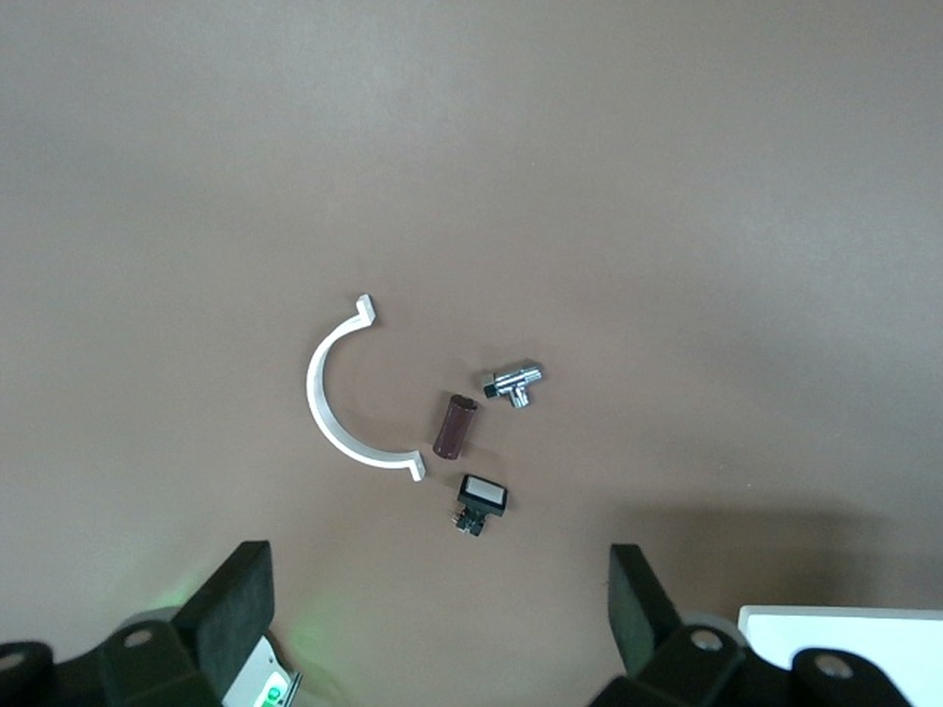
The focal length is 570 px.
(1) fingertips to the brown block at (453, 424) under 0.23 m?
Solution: No
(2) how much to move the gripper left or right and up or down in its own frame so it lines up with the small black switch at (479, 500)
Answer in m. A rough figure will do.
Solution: 0.01 right; 0.12 down
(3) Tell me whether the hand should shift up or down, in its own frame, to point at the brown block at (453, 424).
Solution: down
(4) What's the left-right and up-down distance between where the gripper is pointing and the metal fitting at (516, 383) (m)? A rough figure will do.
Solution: 0.05 right; 0.00 up
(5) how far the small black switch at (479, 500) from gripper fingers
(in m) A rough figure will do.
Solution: 0.43
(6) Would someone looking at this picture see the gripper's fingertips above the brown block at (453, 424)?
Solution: No
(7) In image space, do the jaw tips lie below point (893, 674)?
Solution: No
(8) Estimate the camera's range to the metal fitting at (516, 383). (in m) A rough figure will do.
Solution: 0.56
